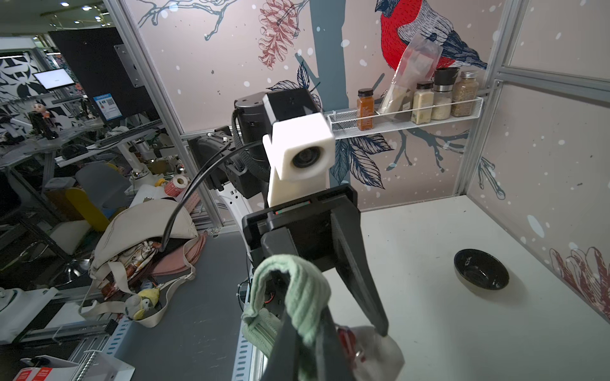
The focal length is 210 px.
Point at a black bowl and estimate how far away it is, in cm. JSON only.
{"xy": [479, 267], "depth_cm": 57.9}
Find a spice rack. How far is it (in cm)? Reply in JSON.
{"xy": [342, 119], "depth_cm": 68.8}
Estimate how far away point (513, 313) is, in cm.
51.3
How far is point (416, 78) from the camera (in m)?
0.605
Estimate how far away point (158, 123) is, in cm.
82.3
